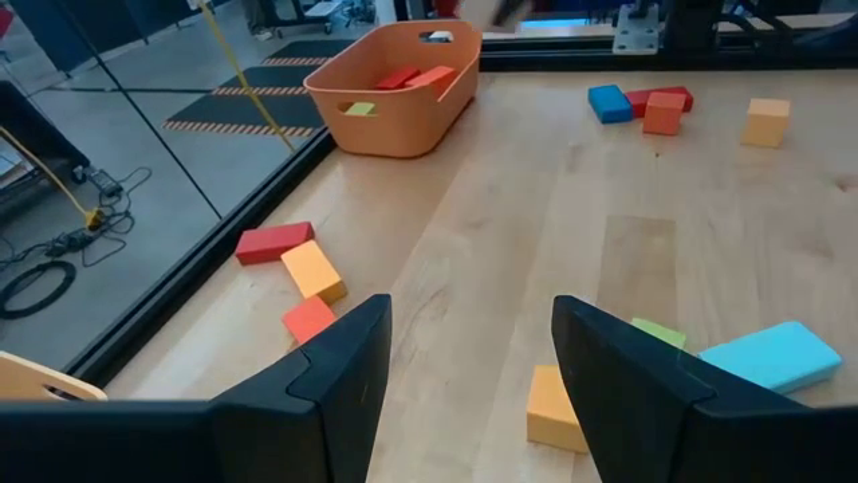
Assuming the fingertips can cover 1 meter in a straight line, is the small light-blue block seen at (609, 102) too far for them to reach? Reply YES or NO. NO
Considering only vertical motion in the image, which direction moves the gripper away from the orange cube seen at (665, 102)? down
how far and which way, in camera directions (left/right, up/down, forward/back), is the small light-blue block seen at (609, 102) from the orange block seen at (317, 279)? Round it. 0.27 meters right, then 0.17 meters up, then 0.13 meters forward
